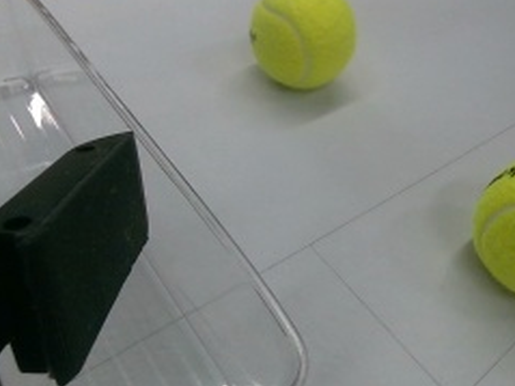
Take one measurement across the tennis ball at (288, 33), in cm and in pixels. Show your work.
True size: about 6.1 cm
Endpoints: (251, 33), (354, 33)
Size in the image = 354 - 251 = 103 px
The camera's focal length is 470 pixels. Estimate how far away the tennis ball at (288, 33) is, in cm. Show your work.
Depth = focal length * true size / size in the image = 470 * 6.1 / 103 = 27.8 cm
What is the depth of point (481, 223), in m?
0.207
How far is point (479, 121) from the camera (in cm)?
31.5
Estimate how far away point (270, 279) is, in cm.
20.7
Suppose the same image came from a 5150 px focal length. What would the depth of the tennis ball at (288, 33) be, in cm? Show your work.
Depth = focal length * true size / size in the image = 5150 * 6.1 / 103 = 305.0 cm
